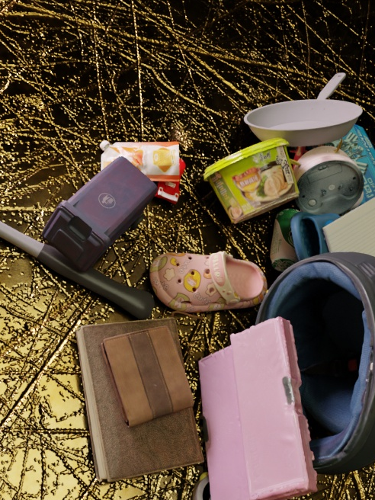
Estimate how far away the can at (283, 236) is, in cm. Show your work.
Edges: (284, 209), (283, 270)
Physical span ≈ 10.1 cm
Span in pixels = √((284 − 283)² + (270 − 209)²) = 61 px
Focal length ≈ 700 px
Distance from the camera = focal length × physical span ÷ span in pixels = 700 × 10.1 ÷ 61 = 115.9 cm
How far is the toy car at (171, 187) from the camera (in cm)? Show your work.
Edges: (180, 158), (172, 204)
Physical span ≈ 7.5 cm
Span in pixels = √((180 − 172)² + (204 − 158)²) = 47 px
Distance from the camera = focal length × physical span ÷ span in pixels = 700 × 7.5 ÷ 47 = 111.7 cm
